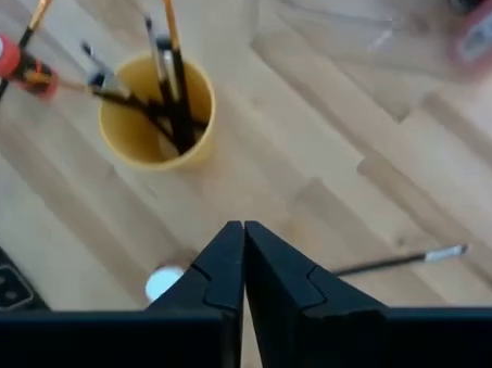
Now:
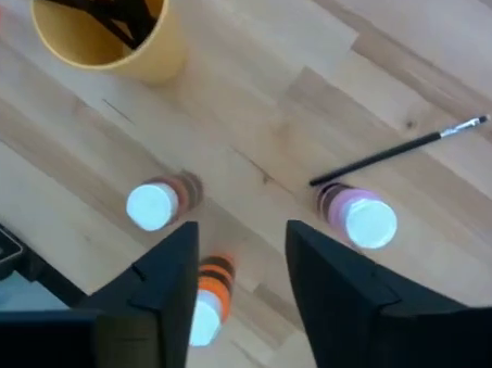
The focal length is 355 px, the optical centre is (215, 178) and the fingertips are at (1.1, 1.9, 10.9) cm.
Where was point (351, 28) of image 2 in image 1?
[358, 152]
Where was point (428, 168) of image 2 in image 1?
[409, 282]
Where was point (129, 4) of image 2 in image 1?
[176, 111]
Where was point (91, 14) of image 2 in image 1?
[144, 115]
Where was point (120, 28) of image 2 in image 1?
[164, 127]
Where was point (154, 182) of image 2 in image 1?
[170, 265]
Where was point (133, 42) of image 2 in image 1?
[172, 139]
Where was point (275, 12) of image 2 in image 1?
[296, 127]
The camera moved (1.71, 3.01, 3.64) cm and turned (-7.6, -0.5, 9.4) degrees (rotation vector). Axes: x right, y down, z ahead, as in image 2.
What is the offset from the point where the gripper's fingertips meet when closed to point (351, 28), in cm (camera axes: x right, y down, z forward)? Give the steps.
In image 1: (358, 152)
Lens distortion: small
Corrected for the turn = (358, 152) rotated by (7.6, 0.5, -9.4) degrees = (355, 80)
Disparity in y = 80 - 28 = 52 px
Pixels from centre = 80 - 178 = -98 px
Depth = (focal length * move down - pixels from centre * move ahead) / disparity = (355 * 3.01 - (-98) * 3.64) / 52 = (1068.55 - (-356.72)) / 52 = 1425.27 / 52 = 27.4 cm
Right of the camera = (x - centre x) * depth / focal length = (351 - 215) * 27.4 / 355 = 10.5 cm
Down from the camera = (y - centre y) * depth / focal length = (28 - 178) * 27.4 / 355 = -11.6 cm
Offset = (right, down, depth) - fingertips = (10.5, -11.6, 27.4) - (1.1, 1.9, 10.9) = (9.4, -13.5, 16.5) cm
If I closed now, would that point be between the fingertips? no
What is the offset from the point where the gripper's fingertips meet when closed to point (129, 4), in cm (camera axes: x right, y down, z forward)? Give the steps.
In image 1: (176, 111)
Lens distortion: small
Corrected for the turn = (176, 111) rotated by (7.6, 0.5, -9.4) degrees = (163, 68)
Disparity in y = 68 - 4 = 64 px
Pixels from centre = 68 - 178 = -110 px
Depth = (focal length * move down - pixels from centre * move ahead) / disparity = (355 * 3.01 - (-110) * 3.64) / 64 = (1068.55 - (-400.4)) / 64 = 1468.95 / 64 = 23.0 cm
Right of the camera = (x - centre x) * depth / focal length = (129 - 215) * 23.0 / 355 = -5.6 cm
Down from the camera = (y - centre y) * depth / focal length = (4 - 178) * 23.0 / 355 = -11.3 cm
Offset = (right, down, depth) - fingertips = (-5.6, -11.3, 23.0) - (1.1, 1.9, 10.9) = (-6.7, -13.2, 12.1) cm
If I closed now, would that point be between the fingertips? no
